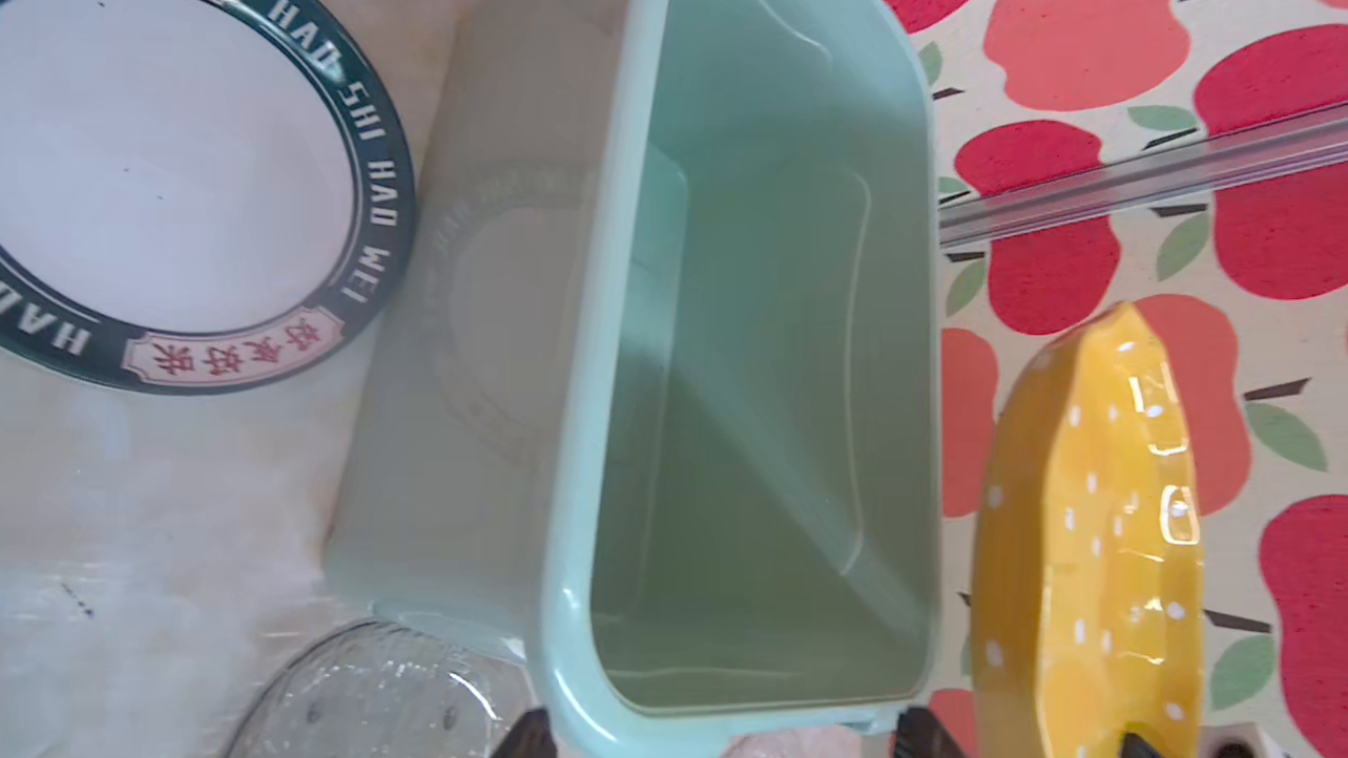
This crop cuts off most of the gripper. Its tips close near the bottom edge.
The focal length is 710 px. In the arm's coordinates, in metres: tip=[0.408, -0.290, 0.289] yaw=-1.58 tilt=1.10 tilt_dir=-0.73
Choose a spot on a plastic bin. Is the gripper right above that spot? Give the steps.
Plastic bin: pixel (593, 470)
Spot straight below the gripper: (117, 622)
Error right in the image ≈ 0.049 m
Error up in the image ≈ 0.042 m
Image right, in the arm's axes = (cos(yaw), sin(yaw)) = (cos(-1.58), sin(-1.58)) = (-0.009, -1.000)
Image up, in the arm's axes = (-sin(yaw), cos(yaw)) = (1.000, -0.009)
Move = error right × image right + error up × image up = 0.049 × (-0.009, -1.000) + 0.042 × (1.000, -0.009) = (0.042, -0.049) m
Goal = tip + move = (0.408, -0.290) + (0.042, -0.049) = (0.450, -0.339) m
Length of the move = √(0.042² + (-0.049)²) = 0.065 m
Lined up (within 0.02 m)? 0.065 ≥ 0.02, so no
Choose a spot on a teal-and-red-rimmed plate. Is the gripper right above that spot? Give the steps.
Teal-and-red-rimmed plate: pixel (117, 143)
Spot straight below the gripper: (117, 622)
Error right in the image ≈ -0.031 m
Error up in the image ≈ 0.166 m
Image right, in the arm's axes = (cos(yaw), sin(yaw)) = (cos(-1.58), sin(-1.58)) = (-0.009, -1.000)
Image up, in the arm's axes = (-sin(yaw), cos(yaw)) = (1.000, -0.009)
Move = error right × image right + error up × image up = -0.031 × (-0.009, -1.000) + 0.166 × (1.000, -0.009) = (0.166, 0.030) m
Goal = tip + move = (0.408, -0.290) + (0.166, 0.030) = (0.574, -0.260) m
Length of the move = √(0.166² + 0.030²) = 0.169 m
Lined up (within 0.02 m)? 0.169 ≥ 0.02, so no
